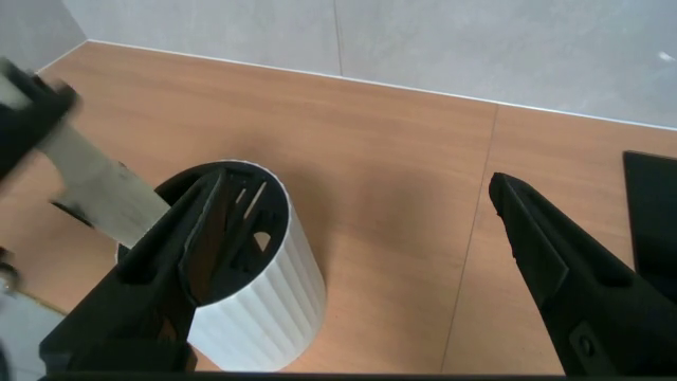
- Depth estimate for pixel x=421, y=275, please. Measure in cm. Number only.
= 48.0
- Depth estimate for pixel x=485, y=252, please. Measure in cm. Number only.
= 49.5
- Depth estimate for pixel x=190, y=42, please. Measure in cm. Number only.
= 87.0
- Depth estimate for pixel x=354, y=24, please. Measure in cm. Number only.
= 67.8
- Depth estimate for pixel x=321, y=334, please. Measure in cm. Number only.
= 43.7
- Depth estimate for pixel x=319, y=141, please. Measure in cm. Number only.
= 68.2
